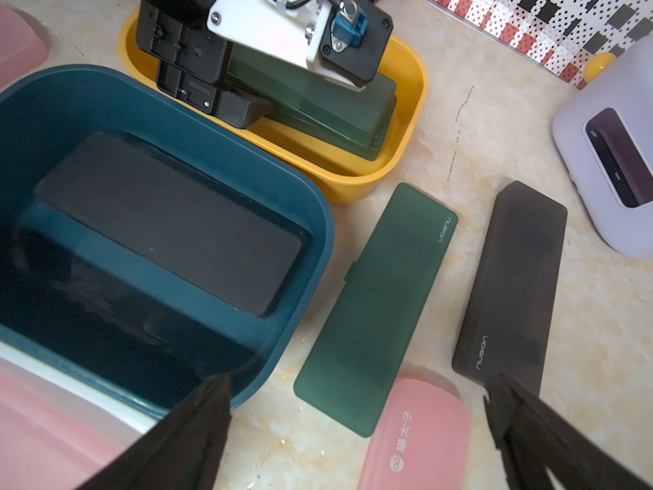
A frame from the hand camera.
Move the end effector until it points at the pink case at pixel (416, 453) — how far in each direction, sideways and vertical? 0.047m right, 0.147m down
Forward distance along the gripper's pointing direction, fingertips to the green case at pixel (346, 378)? 0.084m
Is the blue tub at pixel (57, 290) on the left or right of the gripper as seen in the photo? left
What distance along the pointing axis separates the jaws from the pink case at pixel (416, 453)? 0.061m
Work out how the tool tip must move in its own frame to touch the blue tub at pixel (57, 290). 0.226m left, 0.035m down, 0.105m forward
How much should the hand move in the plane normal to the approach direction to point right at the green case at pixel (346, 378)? 0.008m left, 0.097m down
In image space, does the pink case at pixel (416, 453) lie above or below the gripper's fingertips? below
